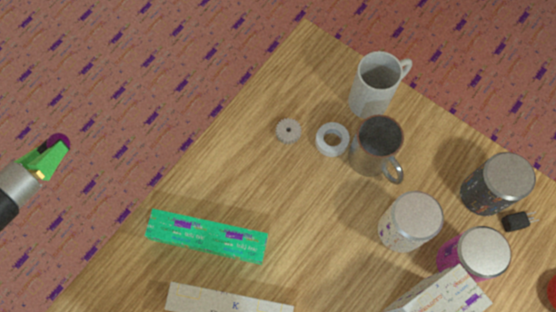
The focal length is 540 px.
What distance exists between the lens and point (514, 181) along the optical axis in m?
0.798

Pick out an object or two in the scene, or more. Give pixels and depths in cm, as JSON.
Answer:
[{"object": "can", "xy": [498, 184], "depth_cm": 79.6}, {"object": "box", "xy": [206, 236], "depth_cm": 83.4}]

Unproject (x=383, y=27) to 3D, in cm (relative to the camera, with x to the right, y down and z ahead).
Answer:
(39.0, -47.5, 204.4)

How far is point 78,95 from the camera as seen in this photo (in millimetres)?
1935

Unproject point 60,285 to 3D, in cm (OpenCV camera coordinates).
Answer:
(-71.2, 42.4, 170.6)

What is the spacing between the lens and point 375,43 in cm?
202.2

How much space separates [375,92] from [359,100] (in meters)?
0.053

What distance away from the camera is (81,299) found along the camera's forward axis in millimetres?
835

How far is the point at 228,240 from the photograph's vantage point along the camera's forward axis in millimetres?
832

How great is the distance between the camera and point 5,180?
681mm

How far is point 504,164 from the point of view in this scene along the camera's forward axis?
0.807m

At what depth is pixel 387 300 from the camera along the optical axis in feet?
2.772
